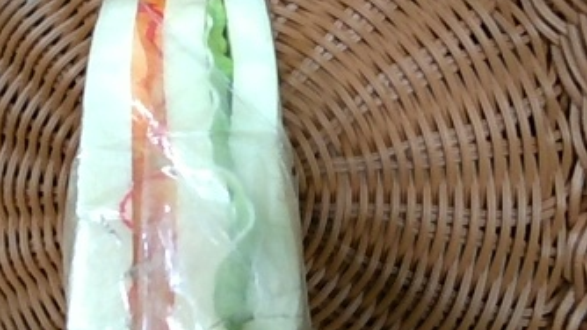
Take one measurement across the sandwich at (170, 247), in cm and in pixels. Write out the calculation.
Actual size ≈ 5.4 cm
Opposite edges: (66, 242), (301, 254)
Apparent size = sqrt((301 - 66)^2 + (254 - 242)^2) = 235 px
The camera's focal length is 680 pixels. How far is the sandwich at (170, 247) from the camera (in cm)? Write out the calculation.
Distance = focal length * actual size / apparent size = 680 * 5.4 / 235 = 15.6 cm
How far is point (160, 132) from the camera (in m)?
0.17
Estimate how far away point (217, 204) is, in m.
0.15
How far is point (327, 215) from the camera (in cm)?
22.4
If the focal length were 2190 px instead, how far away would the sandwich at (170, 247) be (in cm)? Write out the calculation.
Distance = focal length * actual size / apparent size = 2190 * 5.4 / 235 = 50.3 cm
